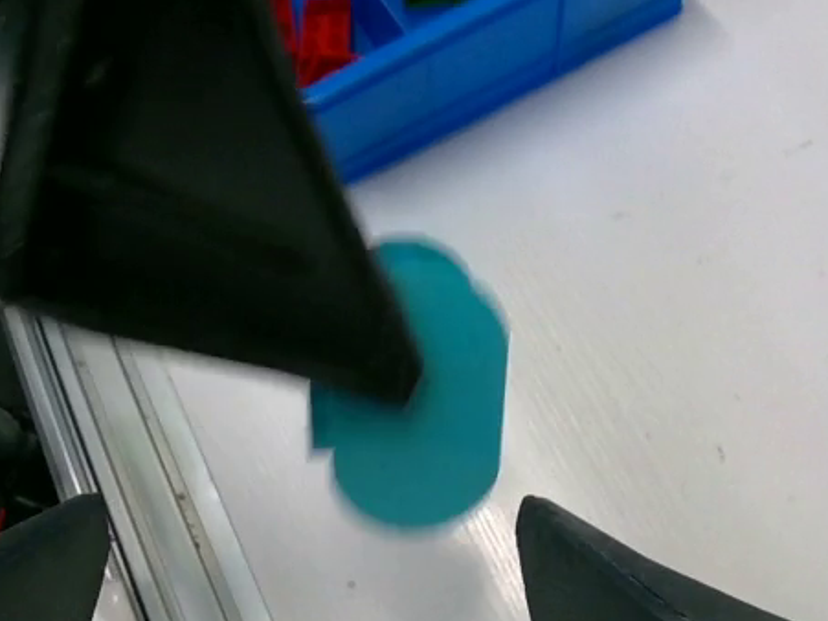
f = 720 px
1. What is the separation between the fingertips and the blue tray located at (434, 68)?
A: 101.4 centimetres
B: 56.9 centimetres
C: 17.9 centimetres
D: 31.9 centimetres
D
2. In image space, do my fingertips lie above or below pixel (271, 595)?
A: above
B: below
A
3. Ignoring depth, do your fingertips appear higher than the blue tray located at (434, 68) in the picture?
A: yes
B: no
B
